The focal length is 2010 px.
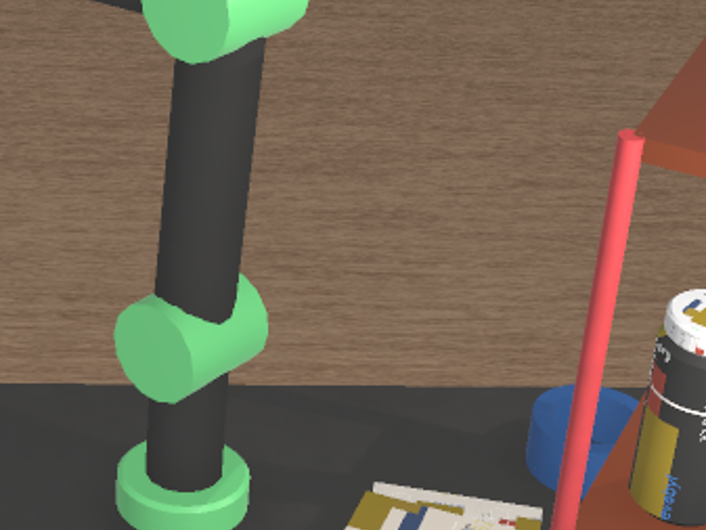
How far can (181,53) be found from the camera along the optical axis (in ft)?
4.56

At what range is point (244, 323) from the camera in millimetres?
1537

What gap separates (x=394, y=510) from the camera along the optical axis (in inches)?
62.64

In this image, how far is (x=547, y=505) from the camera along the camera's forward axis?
66.04 inches

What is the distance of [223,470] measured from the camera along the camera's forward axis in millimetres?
1619

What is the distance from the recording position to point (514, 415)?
179.2cm

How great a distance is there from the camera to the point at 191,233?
4.824 ft
